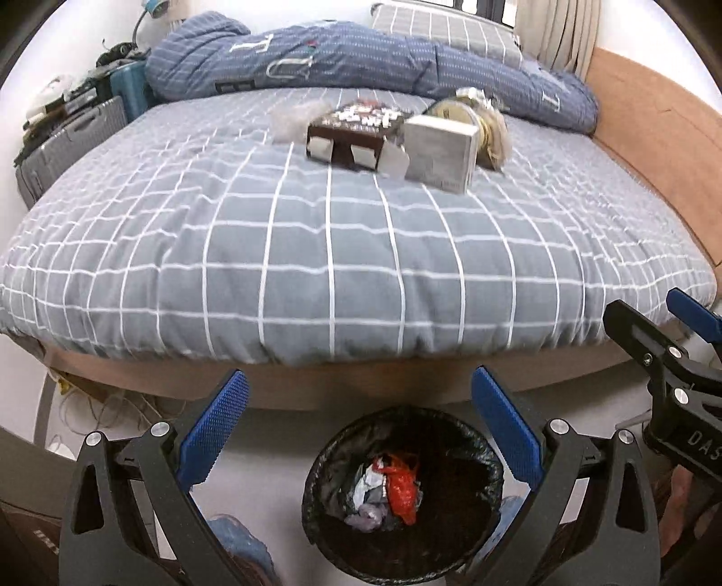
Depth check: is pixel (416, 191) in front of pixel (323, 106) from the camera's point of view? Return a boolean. True
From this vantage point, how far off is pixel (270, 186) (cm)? I'd say 23.2 centimetres.
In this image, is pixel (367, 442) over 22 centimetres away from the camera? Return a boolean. True
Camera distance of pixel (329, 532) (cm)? 27.7 centimetres.
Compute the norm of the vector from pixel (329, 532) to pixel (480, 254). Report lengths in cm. 39.0 centimetres
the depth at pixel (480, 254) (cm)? That's 20.2 centimetres.
